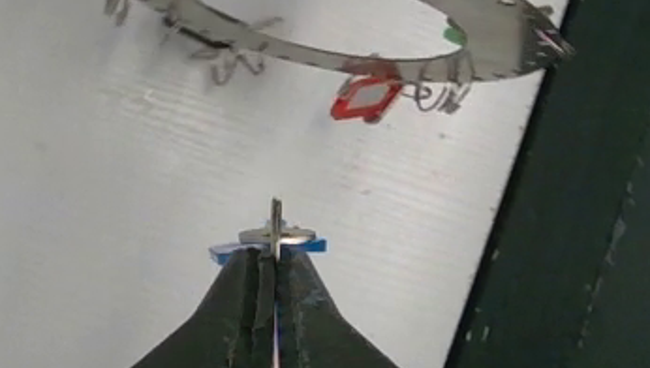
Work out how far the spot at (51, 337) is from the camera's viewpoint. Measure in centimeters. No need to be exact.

38

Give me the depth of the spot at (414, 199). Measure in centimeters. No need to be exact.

42

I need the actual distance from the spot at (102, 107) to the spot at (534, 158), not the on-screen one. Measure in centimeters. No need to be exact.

22

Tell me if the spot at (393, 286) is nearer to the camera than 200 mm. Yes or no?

no

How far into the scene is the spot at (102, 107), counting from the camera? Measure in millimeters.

385

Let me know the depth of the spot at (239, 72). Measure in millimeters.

399

